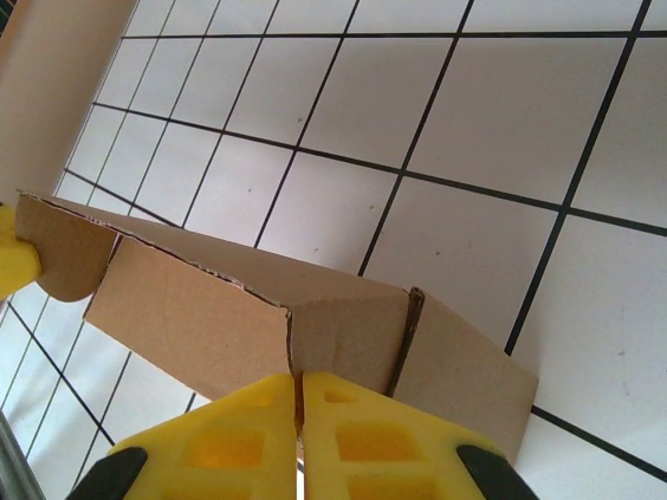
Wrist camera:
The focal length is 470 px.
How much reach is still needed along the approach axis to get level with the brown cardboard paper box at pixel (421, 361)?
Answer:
2.9 centimeters
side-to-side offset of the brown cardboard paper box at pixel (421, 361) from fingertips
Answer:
right: 3.4 centimeters
